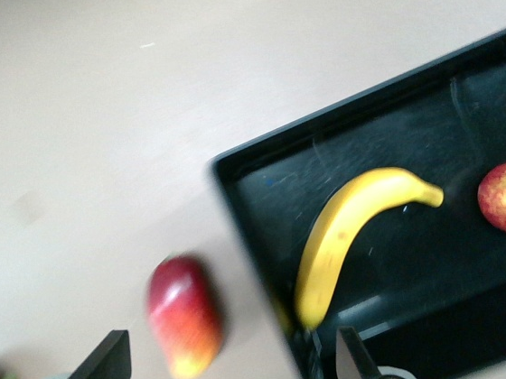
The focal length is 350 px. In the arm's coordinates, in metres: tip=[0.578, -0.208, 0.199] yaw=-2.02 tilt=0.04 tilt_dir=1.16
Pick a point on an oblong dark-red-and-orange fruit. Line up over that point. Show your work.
Oblong dark-red-and-orange fruit: pixel (183, 318)
Spot straight below the gripper: (251, 266)
Gap right in the picture ≈ -0.065 m
Gap up in the picture ≈ -0.056 m
Picture right, in the arm's axes = (cos(yaw), sin(yaw)) = (cos(-2.02), sin(-2.02)) = (-0.434, -0.901)
Picture up, in the arm's axes = (-sin(yaw), cos(yaw)) = (0.901, -0.434)
Move = gap right × picture right + gap up × picture up = -0.065 × (-0.434, -0.901) + (-0.056) × (0.901, -0.434) = (-0.022, 0.083) m
Target = tip + move = (0.578, -0.208) + (-0.022, 0.083) = (0.556, -0.125) m
Length of the move = √((-0.022)² + 0.083²) = 0.086 m
Lined up to begin with (within 0.02 m)? 0.086 ≥ 0.02, so no
